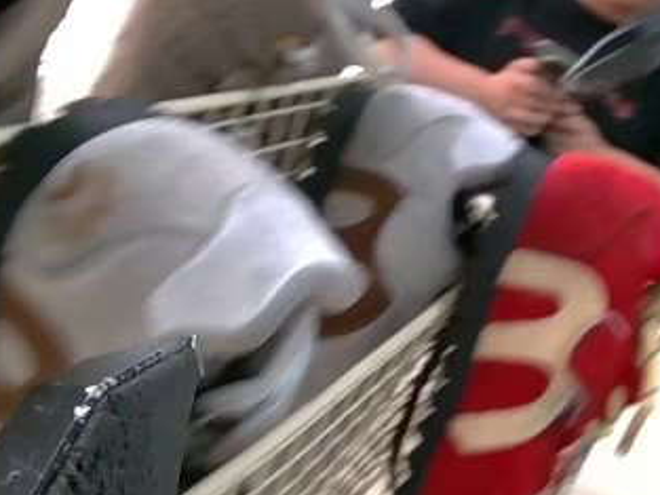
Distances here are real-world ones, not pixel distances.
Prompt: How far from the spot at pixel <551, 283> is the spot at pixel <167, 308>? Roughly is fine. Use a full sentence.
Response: The real-world distance between the spot at pixel <167, 308> and the spot at pixel <551, 283> is approximately 5 inches.

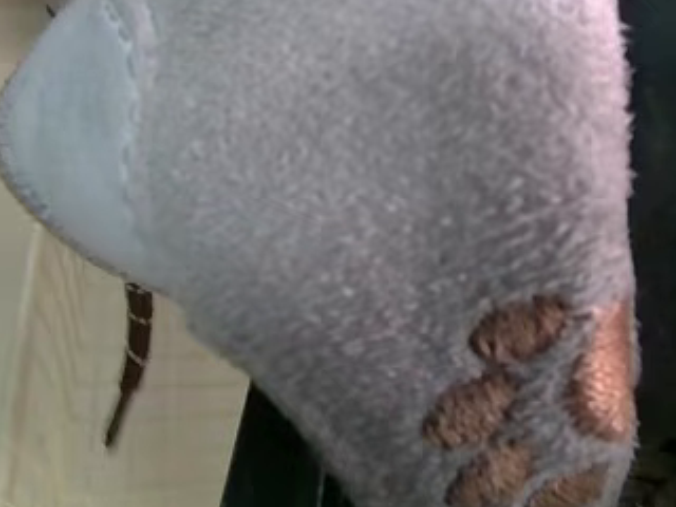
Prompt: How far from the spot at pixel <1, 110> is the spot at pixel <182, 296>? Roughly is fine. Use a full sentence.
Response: The real-world distance between the spot at pixel <182, 296> and the spot at pixel <1, 110> is approximately 1 inch.

